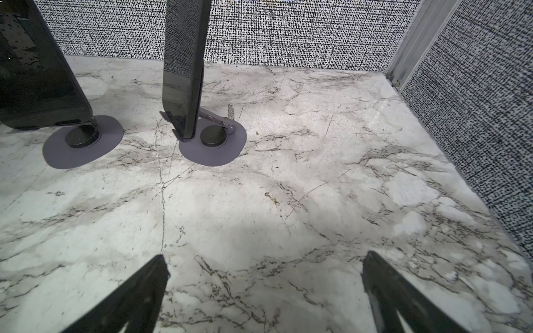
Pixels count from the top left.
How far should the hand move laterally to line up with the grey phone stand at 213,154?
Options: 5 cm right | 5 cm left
5 cm left
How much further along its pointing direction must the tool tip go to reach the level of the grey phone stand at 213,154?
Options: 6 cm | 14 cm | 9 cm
14 cm
